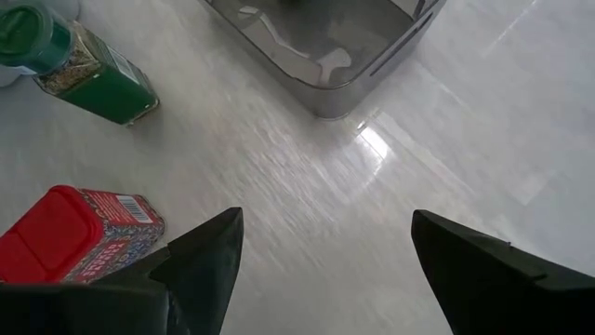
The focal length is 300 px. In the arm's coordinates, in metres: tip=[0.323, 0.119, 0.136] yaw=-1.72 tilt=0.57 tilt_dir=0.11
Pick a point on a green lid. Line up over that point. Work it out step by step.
Green lid: pixel (35, 38)
Where the gripper would land: (339, 223)
Gap right in the image: about -0.174 m
Gap up in the image: about 0.106 m
Image right, in the arm's axes = (cos(yaw), sin(yaw)) = (cos(-1.72), sin(-1.72)) = (-0.149, -0.989)
Image up, in the arm's axes = (-sin(yaw), cos(yaw)) = (0.989, -0.149)
Move = gap right * image right + gap up * image up = -0.174 * (-0.149, -0.989) + 0.106 * (0.989, -0.149) = (0.131, 0.156) m
Target = tip + move = (0.323, 0.119) + (0.131, 0.156) = (0.454, 0.275) m
Distance to move = sqrt(0.131^2 + 0.156^2) = 0.204 m
Lined up to begin with (within 0.02 m)? 0.204 >= 0.02, so no
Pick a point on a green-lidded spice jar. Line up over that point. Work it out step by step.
Green-lidded spice jar: pixel (79, 70)
Where the gripper would land: (339, 223)
Gap right in the image: about -0.170 m
Gap up in the image: about 0.100 m
Image right, in the arm's axes = (cos(yaw), sin(yaw)) = (cos(-1.72), sin(-1.72)) = (-0.149, -0.989)
Image up, in the arm's axes = (-sin(yaw), cos(yaw)) = (0.989, -0.149)
Move = gap right * image right + gap up * image up = -0.170 * (-0.149, -0.989) + 0.100 * (0.989, -0.149) = (0.124, 0.153) m
Target = tip + move = (0.323, 0.119) + (0.124, 0.153) = (0.447, 0.272) m
Distance to move = sqrt(0.124^2 + 0.153^2) = 0.197 m
Lined up to begin with (within 0.02 m)? 0.197 >= 0.02, so no
